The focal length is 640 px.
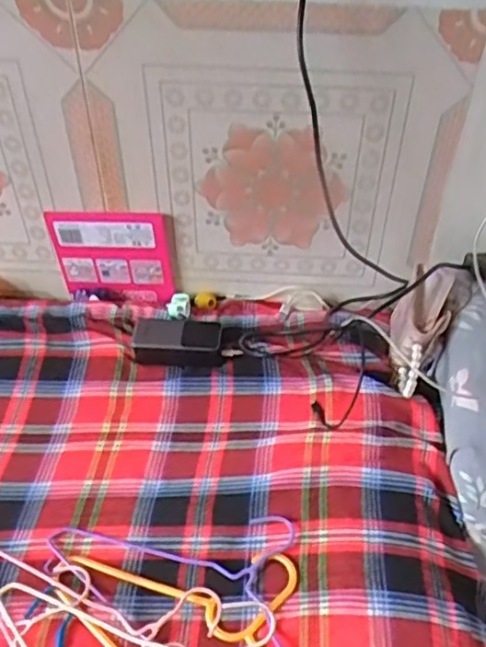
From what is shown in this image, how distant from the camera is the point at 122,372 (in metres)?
0.92

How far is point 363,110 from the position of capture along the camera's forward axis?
0.83m

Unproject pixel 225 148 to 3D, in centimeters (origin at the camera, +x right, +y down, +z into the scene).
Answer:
(-2.3, -23.4, 88.1)

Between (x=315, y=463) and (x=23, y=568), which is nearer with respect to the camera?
(x=23, y=568)

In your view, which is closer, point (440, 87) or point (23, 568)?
point (23, 568)

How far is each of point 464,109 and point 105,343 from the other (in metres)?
0.58

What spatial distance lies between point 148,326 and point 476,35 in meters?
0.56

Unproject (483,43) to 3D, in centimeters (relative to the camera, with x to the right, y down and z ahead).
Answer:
(29.1, -33.6, 79.3)

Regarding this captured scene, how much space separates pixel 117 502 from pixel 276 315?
37.1 cm

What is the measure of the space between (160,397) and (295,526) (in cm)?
27.2

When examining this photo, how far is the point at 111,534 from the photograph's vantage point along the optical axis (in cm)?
75.5

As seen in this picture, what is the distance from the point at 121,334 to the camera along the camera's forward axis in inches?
37.88

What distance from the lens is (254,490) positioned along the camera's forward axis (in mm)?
783

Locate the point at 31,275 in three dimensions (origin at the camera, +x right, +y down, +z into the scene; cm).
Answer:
(-34.1, -7.6, 104.2)

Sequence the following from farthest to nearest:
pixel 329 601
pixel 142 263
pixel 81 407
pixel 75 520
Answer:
pixel 142 263 > pixel 81 407 > pixel 75 520 > pixel 329 601

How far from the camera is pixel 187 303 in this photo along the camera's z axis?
0.99m

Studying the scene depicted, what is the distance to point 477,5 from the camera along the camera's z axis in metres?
0.77

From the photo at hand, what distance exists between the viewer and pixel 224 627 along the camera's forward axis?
0.67 m

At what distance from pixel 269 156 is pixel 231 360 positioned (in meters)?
0.29

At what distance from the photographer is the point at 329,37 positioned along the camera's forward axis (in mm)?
777

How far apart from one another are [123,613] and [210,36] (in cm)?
67.3

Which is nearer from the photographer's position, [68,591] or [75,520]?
[68,591]

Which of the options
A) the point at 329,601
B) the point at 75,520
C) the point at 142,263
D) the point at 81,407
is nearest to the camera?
the point at 329,601
